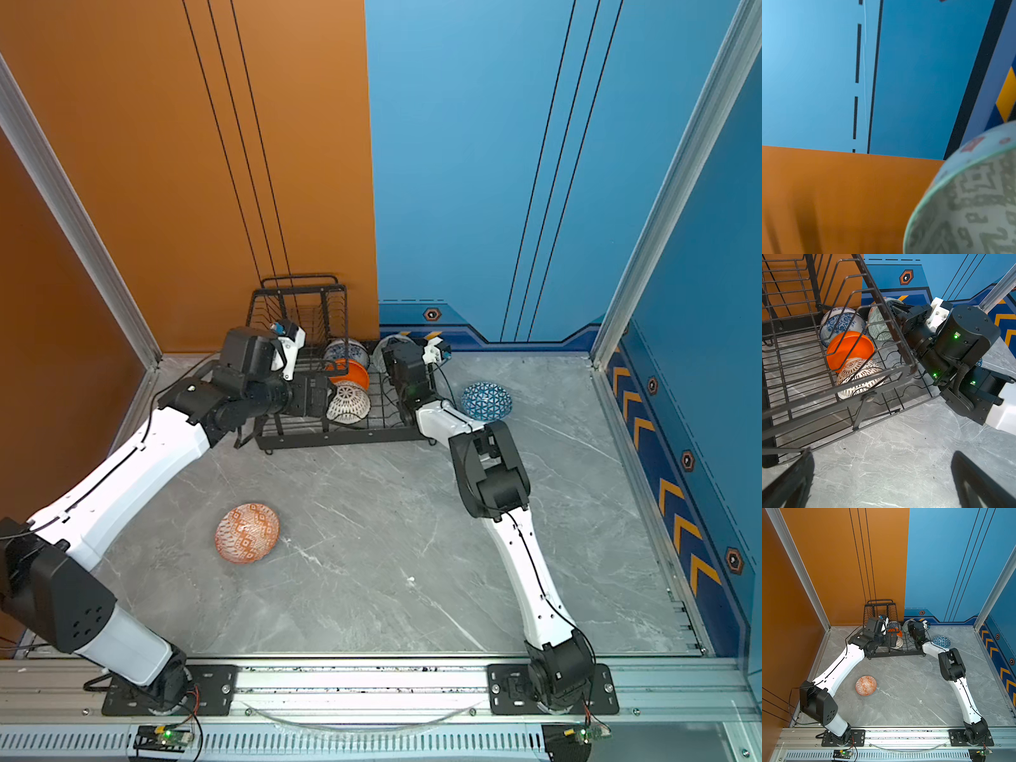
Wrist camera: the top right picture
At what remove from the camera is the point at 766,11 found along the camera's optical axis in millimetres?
144

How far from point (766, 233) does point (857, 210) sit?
97mm

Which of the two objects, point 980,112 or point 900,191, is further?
point 900,191

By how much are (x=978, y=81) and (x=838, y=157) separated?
4.75 inches

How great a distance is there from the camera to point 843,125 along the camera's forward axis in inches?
7.27

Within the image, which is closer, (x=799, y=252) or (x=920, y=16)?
(x=920, y=16)

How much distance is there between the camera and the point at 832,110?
178 millimetres

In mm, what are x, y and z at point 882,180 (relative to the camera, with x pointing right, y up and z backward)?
(-5, -45, -216)

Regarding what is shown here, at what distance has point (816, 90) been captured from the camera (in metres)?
0.169

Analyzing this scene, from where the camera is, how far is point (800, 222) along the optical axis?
244 mm

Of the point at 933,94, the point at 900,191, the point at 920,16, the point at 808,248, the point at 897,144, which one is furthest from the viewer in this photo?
the point at 808,248

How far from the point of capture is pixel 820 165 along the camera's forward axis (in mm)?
205

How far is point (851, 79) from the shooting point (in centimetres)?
16.5

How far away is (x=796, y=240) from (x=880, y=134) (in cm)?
15.9

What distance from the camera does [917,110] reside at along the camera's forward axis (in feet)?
0.586

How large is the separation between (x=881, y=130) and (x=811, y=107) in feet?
0.169

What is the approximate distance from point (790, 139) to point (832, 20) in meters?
0.090

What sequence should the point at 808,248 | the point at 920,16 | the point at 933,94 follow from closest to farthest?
the point at 920,16 < the point at 933,94 < the point at 808,248

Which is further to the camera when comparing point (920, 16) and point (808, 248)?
point (808, 248)

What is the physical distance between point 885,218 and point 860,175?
0.208 ft

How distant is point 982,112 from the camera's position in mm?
179

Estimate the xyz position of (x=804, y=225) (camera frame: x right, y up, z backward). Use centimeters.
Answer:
(-8.4, -9.3, -24.7)

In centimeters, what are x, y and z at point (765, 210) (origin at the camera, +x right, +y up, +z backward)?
(-11.4, -7.4, -23.4)
